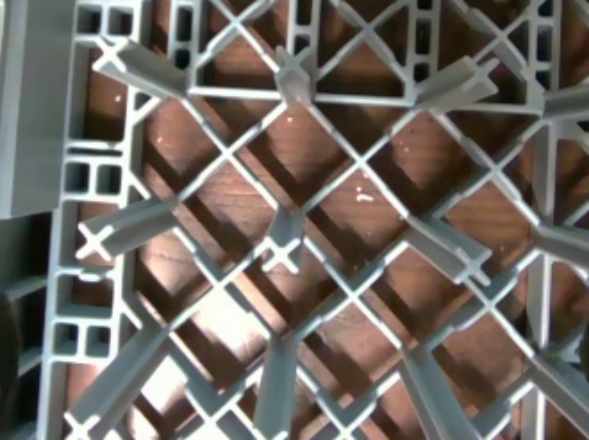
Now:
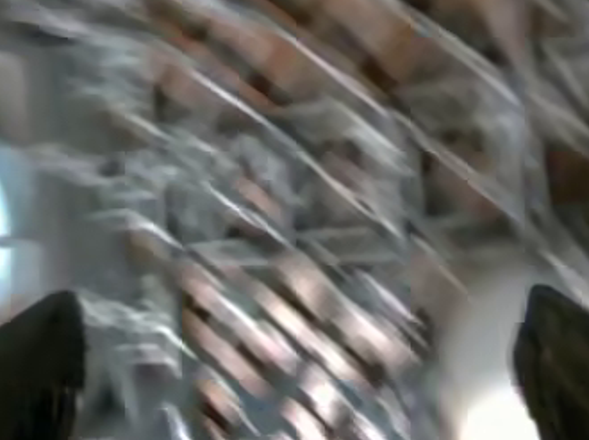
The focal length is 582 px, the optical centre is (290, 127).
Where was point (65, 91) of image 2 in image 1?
out of view
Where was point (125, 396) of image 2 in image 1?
[51, 250]
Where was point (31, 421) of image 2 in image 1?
on the gripper
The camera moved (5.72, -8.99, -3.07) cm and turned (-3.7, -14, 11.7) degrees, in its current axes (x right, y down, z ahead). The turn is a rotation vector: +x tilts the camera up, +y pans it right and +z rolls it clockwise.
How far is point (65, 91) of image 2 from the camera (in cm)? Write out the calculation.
In image 1: out of view, so can't triangulate
Depth ~ 28.1 cm
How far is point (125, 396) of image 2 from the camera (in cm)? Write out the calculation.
In image 1: (51, 250)
Lens distortion: small
With the camera's turn undone = (51, 250) rotated by (3.7, 14, -11.7) degrees = (229, 234)
Shift in y = 234 - 396 = -162 px
Pixels from centre = 234 - 127 = 107 px
Depth = (focal length * move down - pixels from centre * move ahead) / shift = (582 * (-8.99) - 107 * (-3.07)) / (-162) = (-5232.18 - (-328.49)) / (-162) = -4903.69 / (-162) = 30.3 cm
